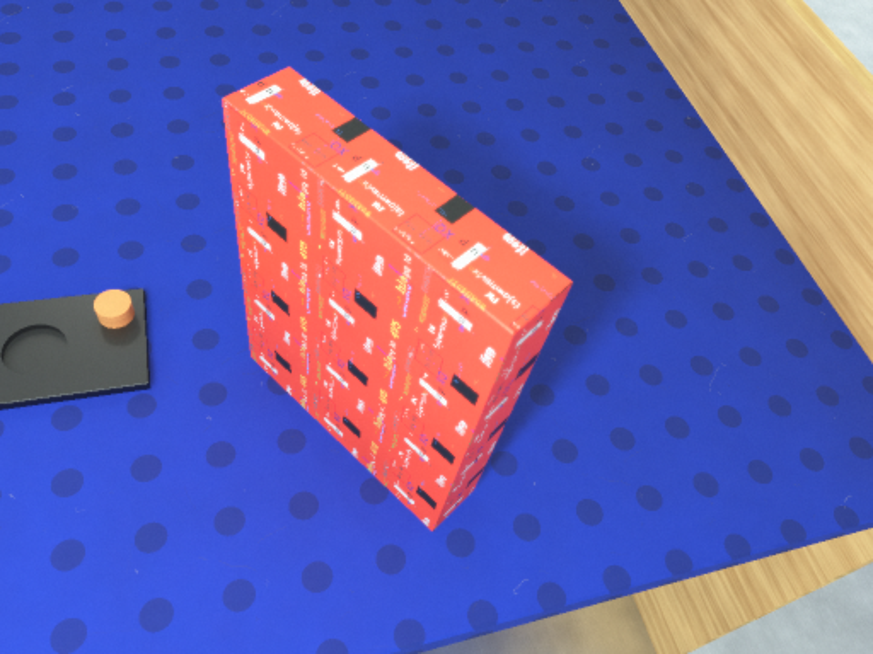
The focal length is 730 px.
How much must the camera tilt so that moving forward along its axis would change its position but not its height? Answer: 54°
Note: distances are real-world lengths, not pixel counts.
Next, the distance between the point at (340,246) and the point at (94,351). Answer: 10.2 inches
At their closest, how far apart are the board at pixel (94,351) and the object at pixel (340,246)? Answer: 2.8 inches
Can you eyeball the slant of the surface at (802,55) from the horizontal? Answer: 90°
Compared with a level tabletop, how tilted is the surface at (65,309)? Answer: 0°
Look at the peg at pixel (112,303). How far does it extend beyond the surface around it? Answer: 0.5 inches
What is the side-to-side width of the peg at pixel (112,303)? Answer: 1.0 inches
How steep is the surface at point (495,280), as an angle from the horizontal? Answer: 0°
